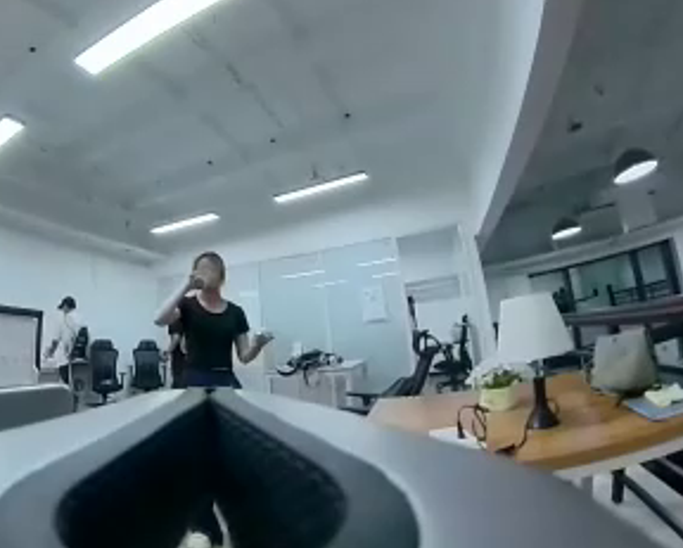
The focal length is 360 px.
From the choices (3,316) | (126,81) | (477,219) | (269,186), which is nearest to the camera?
(3,316)

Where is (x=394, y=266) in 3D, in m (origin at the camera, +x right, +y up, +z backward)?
(0.758, 0.095, -5.358)

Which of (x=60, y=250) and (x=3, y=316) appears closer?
(x=3, y=316)

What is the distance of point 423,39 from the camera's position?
10.782ft

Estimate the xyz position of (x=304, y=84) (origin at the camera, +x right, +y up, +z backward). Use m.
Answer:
(-0.304, 2.078, -3.673)

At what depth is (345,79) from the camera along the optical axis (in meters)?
3.728

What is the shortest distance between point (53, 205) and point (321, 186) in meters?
3.848

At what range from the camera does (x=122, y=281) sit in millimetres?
5396

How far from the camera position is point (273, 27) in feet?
9.104

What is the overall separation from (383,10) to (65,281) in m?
5.490

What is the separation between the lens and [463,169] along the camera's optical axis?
511.9cm

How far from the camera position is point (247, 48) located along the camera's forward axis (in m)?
2.960

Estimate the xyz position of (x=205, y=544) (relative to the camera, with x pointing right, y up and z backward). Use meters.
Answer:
(-0.636, -1.570, -1.751)

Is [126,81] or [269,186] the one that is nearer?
[126,81]

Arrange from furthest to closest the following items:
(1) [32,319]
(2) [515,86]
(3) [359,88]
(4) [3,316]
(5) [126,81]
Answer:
1. (3) [359,88]
2. (5) [126,81]
3. (2) [515,86]
4. (1) [32,319]
5. (4) [3,316]

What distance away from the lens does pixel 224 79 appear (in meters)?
3.293

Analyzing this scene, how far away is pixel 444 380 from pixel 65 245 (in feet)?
20.497

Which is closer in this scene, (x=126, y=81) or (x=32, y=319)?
(x=32, y=319)

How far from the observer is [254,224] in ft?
19.065

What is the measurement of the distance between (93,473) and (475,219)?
5.302 metres

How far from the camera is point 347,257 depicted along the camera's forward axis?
5.493 meters

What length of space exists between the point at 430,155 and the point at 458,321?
238.5 centimetres

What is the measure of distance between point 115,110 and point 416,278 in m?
4.655
